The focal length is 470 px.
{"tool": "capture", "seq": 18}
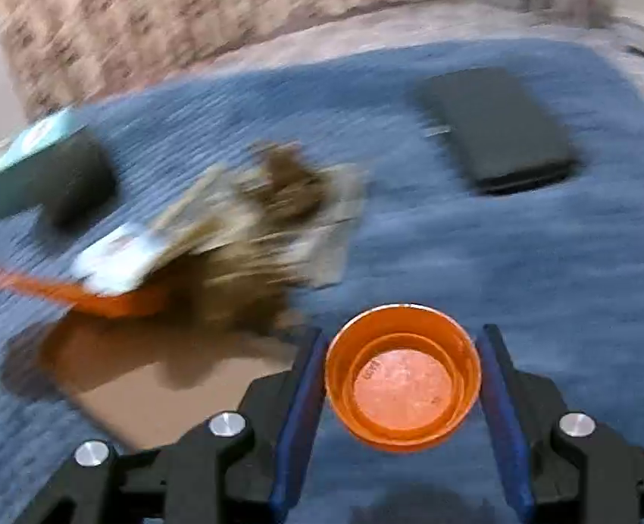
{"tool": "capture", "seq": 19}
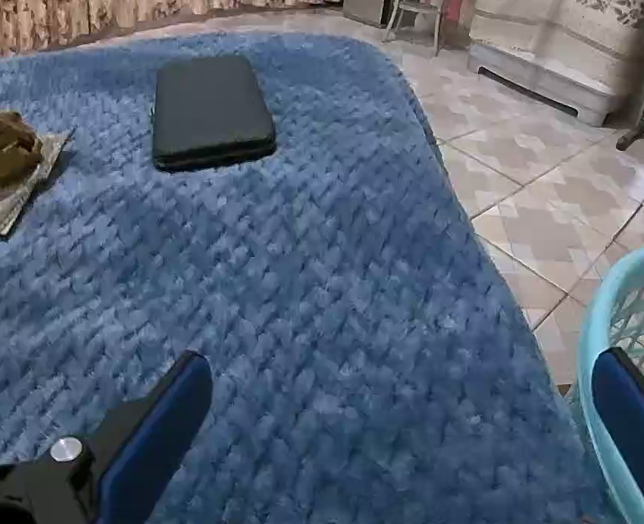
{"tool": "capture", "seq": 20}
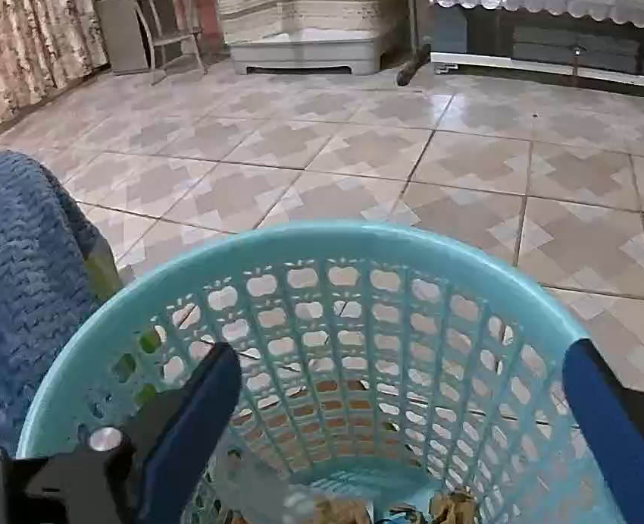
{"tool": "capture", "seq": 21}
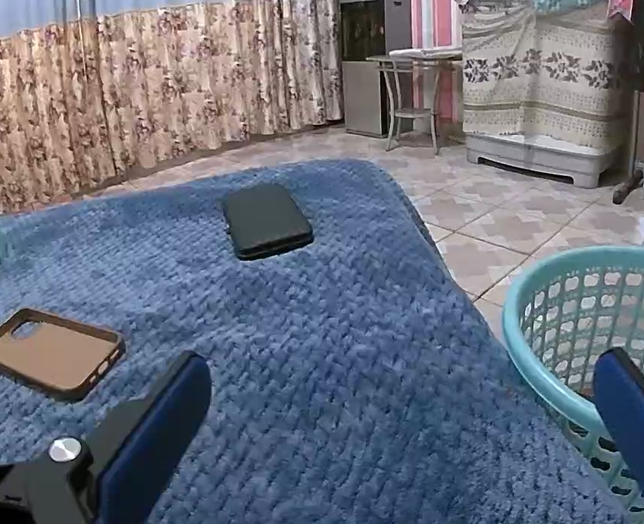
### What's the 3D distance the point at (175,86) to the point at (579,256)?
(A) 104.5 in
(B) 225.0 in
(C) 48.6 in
(A)

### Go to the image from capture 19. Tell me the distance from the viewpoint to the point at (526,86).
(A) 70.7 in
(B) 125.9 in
(A)

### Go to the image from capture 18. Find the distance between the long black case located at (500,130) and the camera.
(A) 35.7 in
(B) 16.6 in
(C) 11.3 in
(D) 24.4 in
(C)

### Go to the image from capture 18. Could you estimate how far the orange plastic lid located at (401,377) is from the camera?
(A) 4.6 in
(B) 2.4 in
(A)

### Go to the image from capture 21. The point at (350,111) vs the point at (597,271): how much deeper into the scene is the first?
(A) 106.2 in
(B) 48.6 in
(A)

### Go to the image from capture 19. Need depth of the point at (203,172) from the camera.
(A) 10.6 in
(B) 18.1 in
(A)

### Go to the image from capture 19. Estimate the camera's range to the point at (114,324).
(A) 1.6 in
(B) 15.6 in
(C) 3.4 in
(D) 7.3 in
(D)

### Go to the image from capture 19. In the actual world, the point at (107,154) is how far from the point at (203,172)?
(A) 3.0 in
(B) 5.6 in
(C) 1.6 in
(A)

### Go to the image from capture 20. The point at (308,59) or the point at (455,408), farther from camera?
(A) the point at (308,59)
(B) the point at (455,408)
(A)

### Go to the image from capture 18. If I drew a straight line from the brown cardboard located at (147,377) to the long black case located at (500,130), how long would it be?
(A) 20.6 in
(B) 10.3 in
(B)

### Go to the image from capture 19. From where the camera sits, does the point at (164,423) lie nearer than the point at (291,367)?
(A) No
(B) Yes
(B)

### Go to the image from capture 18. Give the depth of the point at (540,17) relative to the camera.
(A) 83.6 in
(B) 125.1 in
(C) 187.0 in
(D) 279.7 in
(A)

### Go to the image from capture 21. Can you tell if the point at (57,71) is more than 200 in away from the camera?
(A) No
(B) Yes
(A)

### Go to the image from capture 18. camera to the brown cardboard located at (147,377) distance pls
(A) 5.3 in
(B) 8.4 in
(B)

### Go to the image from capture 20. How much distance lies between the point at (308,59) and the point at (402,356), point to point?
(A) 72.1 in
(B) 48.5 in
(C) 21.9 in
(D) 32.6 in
(A)

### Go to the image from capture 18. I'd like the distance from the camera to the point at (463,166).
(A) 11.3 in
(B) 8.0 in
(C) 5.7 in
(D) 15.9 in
(A)

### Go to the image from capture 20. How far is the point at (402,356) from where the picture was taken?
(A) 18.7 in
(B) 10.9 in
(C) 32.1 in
(B)

